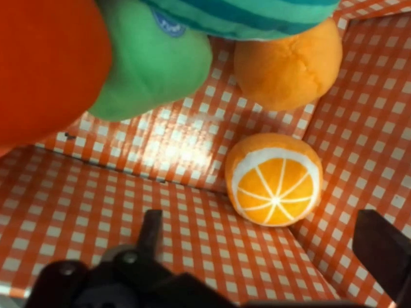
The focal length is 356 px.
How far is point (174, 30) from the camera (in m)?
0.142
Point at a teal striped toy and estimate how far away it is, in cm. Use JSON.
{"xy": [255, 15], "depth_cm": 13.0}
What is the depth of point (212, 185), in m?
0.239
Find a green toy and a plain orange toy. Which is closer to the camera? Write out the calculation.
Green toy: pixel (158, 63), depth ≈ 14.4 cm
Plain orange toy: pixel (288, 68), depth ≈ 17.7 cm
Comparison: 14.4 < 17.7
Answer: green toy
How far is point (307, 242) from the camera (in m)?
0.222
